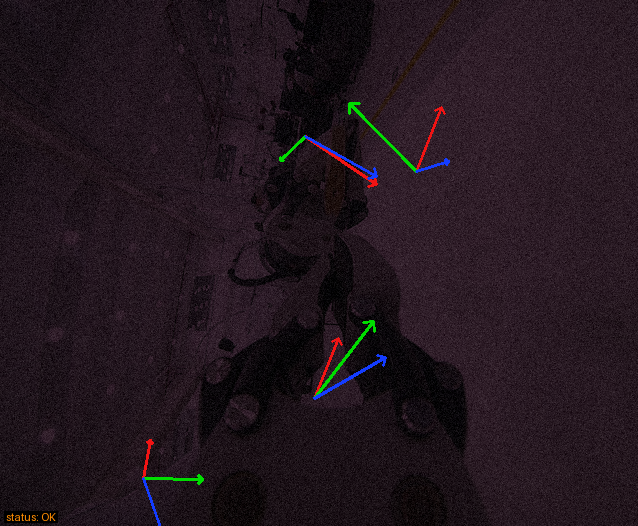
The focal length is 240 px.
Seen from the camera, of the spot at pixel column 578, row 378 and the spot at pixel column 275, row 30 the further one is the spot at pixel column 275, row 30.
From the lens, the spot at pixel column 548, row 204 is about 206 mm away.
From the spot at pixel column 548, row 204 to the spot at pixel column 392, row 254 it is 283 mm.
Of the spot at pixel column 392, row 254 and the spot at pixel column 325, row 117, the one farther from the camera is the spot at pixel column 325, row 117.
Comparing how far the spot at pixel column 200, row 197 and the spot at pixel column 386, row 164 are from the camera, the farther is the spot at pixel column 200, row 197.
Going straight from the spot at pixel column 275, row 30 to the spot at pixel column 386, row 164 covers 3989 mm.
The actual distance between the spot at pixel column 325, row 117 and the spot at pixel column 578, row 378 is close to 4555 mm.
